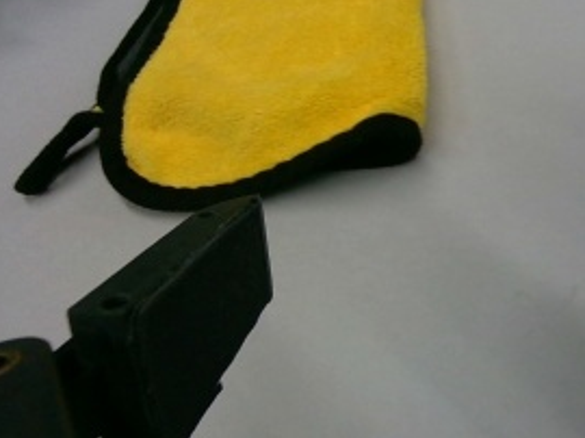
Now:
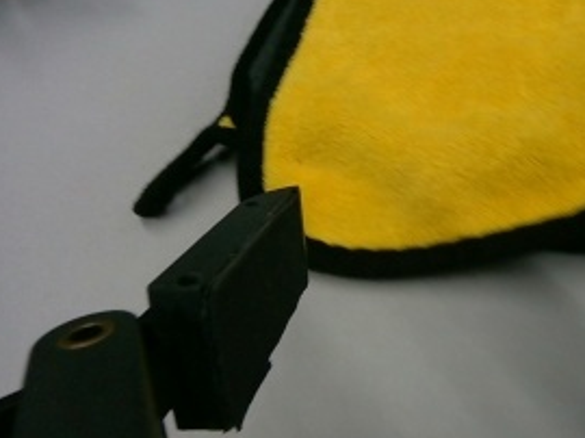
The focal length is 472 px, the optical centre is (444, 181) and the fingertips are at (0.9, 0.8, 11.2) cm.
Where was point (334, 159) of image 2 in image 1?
[181, 122]
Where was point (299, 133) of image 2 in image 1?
[152, 106]
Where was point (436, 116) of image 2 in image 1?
[264, 78]
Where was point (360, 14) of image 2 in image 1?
[214, 12]
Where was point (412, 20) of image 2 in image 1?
[256, 12]
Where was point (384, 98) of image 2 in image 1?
[225, 72]
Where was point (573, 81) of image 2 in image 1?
[374, 38]
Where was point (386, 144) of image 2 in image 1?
[219, 102]
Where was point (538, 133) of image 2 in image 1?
[334, 76]
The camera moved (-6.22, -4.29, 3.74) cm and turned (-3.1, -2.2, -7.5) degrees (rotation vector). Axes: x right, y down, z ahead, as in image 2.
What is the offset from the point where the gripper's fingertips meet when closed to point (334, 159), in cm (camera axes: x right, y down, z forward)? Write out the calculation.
Match in image 1: (181, 122)
Lens distortion: small
Without the rotation = (181, 122) rotated by (3.1, 2.2, 7.5) degrees = (213, 65)
Shift in x = 213 − 334 = -121 px
Pixels from centre = 213 − 444 = -231 px
Depth = (focal length × move right − pixels from centre × move ahead) / shift = (472 × (-6.22) − (-231) × 3.74) / (-121) = (-2935.84 − (-863.94)) / (-121) = -2071.9 / (-121) = 17.1 cm
Right of the camera = (x − centre x) × depth / focal length = (334 − 444) × 17.1 / 472 = -4.0 cm
Down from the camera = (y − centre y) × depth / focal length = (159 − 181) × 17.1 / 472 = -0.8 cm
Offset = (right, down, depth) − fingertips = (-4.0, -0.8, 17.1) − (0.9, 0.8, 11.2) = (-4.9, -1.6, 5.9) cm
Would the fingertips close on that exact spot? no
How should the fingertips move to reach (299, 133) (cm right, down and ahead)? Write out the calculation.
Match in image 1: (152, 106)
Lens distortion: small
Without the rotation = (152, 106) rotated by (3.1, 2.2, 7.5) degrees = (187, 45)
Shift in x = 187 − 299 = -112 px
Pixels from centre = 187 − 444 = -257 px
Depth = (focal length × move right − pixels from centre × move ahead) / shift = (472 × (-6.22) − (-257) × 3.74) / (-112) = (-2935.84 − (-961.18)) / (-112) = -1974.66 / (-112) = 17.6 cm
Right of the camera = (x − centre x) × depth / focal length = (299 − 444) × 17.6 / 472 = -5.4 cm
Down from the camera = (y − centre y) × depth / focal length = (133 − 181) × 17.6 / 472 = -1.8 cm
Offset = (right, down, depth) − fingertips = (-5.4, -1.8, 17.6) − (0.9, 0.8, 11.2) = (-6.3, -2.6, 6.4) cm
Would the fingertips close on that exact spot? no
